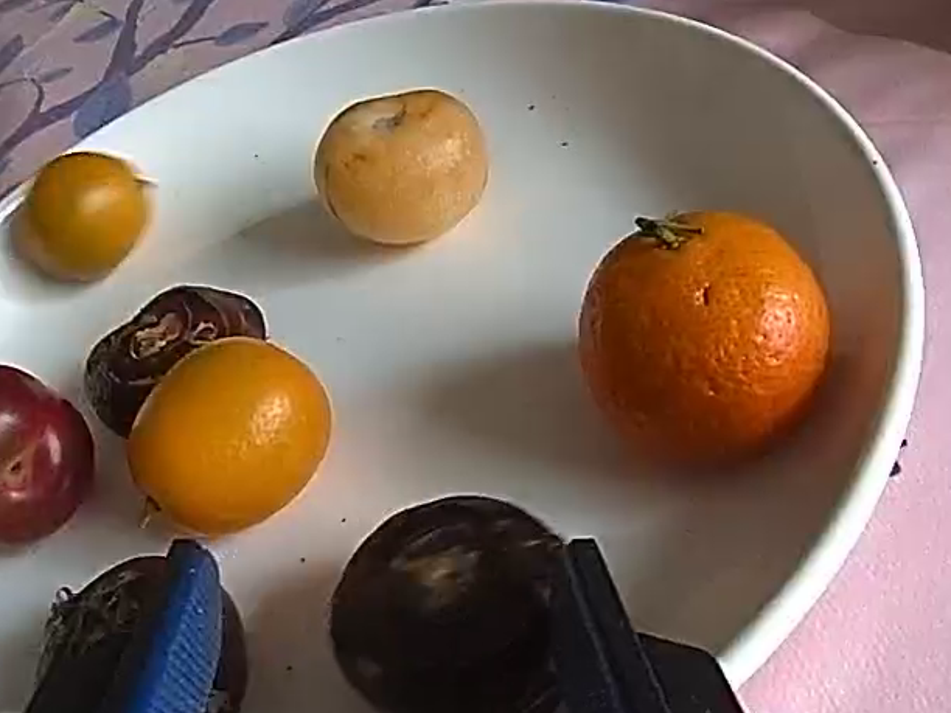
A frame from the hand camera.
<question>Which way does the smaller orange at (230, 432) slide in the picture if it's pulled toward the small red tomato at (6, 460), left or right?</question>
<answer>left</answer>
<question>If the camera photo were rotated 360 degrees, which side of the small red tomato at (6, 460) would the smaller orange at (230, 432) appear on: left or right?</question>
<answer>right</answer>
